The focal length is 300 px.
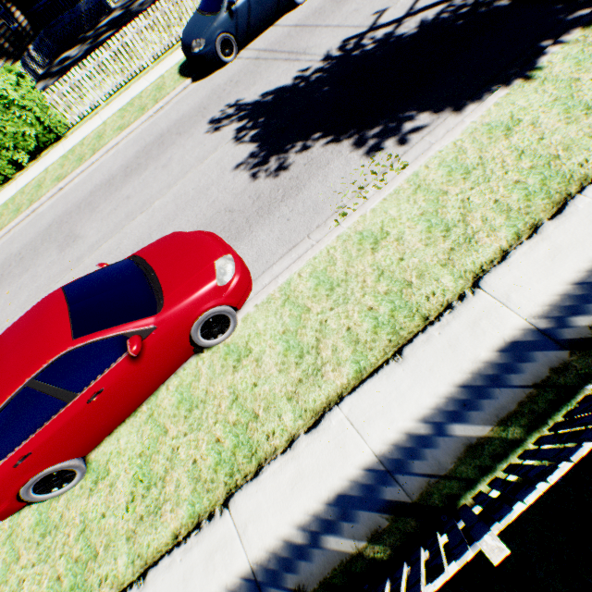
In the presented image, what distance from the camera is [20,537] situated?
428 centimetres

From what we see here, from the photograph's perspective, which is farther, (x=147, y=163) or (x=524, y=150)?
(x=147, y=163)

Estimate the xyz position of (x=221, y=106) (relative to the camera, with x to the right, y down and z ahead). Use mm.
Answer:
(-2097, -5327, 8336)

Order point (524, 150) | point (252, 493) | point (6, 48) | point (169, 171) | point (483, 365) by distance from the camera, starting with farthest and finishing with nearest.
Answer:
point (6, 48), point (169, 171), point (524, 150), point (252, 493), point (483, 365)

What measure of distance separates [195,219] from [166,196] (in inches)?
60.1

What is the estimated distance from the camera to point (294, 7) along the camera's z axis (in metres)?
9.71

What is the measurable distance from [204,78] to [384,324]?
10380mm

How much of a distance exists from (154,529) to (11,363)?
8.76 ft

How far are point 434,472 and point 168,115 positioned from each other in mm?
11249

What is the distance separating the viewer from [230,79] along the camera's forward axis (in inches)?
352

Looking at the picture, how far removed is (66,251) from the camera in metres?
7.75

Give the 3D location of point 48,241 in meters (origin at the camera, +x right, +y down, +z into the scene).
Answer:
(-6.97, -1.52, 8.34)

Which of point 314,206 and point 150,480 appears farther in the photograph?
point 314,206

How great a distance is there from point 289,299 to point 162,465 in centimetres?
288

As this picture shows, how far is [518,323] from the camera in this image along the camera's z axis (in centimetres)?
330

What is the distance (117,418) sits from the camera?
4129mm

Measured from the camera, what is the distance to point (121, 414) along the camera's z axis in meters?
4.14

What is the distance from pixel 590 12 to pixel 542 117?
257 cm

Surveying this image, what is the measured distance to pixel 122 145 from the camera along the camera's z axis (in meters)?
9.57

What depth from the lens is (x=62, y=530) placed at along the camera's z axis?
410cm

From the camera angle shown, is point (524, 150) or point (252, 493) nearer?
point (252, 493)

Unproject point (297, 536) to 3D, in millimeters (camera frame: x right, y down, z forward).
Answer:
(15, 2549, 3131)

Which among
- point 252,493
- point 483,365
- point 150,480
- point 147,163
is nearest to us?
point 483,365
